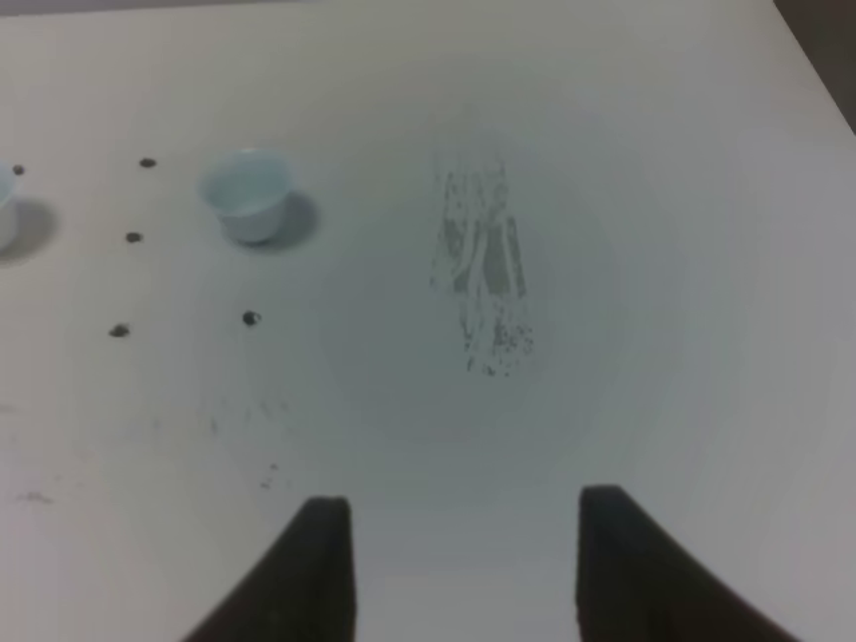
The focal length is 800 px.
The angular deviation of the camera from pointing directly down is 40°.
